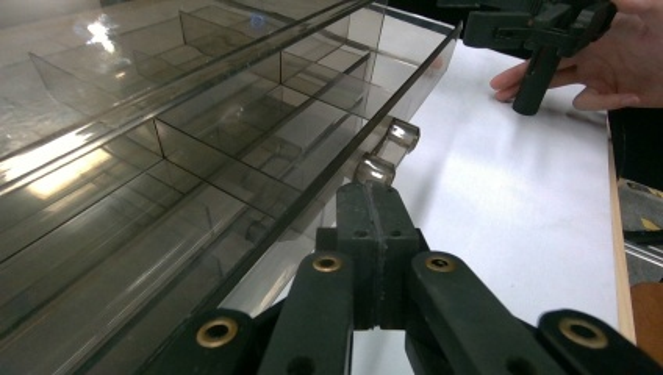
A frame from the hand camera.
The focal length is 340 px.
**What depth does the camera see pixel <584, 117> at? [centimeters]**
34.2cm

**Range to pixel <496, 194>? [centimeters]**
24.1cm

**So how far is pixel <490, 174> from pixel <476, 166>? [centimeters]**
1.2cm

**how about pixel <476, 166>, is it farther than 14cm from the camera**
Yep

